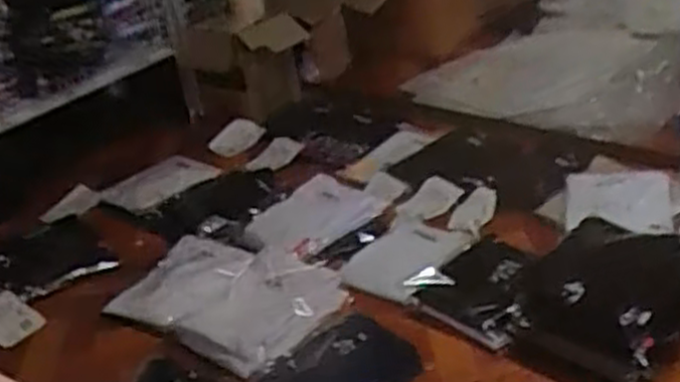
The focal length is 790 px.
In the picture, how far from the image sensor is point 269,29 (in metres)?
2.687

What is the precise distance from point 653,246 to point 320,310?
0.692 metres

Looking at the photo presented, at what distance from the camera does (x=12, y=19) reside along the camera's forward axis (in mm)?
2295

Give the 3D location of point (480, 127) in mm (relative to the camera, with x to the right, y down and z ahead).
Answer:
(405, -181, 2267)

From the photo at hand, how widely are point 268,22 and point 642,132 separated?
122.7 centimetres

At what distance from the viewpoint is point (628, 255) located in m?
1.491

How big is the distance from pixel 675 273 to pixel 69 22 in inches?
71.06

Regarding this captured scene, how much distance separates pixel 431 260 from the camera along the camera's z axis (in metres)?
1.797

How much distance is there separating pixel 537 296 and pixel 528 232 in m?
0.306

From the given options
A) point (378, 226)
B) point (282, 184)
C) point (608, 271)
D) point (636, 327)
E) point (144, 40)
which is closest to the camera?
point (636, 327)

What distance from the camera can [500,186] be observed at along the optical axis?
2220mm

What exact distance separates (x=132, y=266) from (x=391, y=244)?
2.266ft

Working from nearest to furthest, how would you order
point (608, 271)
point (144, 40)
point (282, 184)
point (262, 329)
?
point (608, 271), point (262, 329), point (282, 184), point (144, 40)

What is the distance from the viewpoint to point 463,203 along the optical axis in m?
2.047

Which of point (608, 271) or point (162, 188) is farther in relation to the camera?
point (162, 188)

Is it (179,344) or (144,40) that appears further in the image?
(144,40)

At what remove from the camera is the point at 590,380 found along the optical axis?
1386 mm

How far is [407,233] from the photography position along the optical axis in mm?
1931

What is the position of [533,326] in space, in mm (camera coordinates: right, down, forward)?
(366, 256, 1463)

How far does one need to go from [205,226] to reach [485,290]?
2.623 ft

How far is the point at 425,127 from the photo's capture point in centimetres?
249.9

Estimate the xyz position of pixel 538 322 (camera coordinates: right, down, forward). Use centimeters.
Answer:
(37.4, 24.8, 145.9)

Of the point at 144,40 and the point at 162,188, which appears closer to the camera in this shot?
the point at 162,188
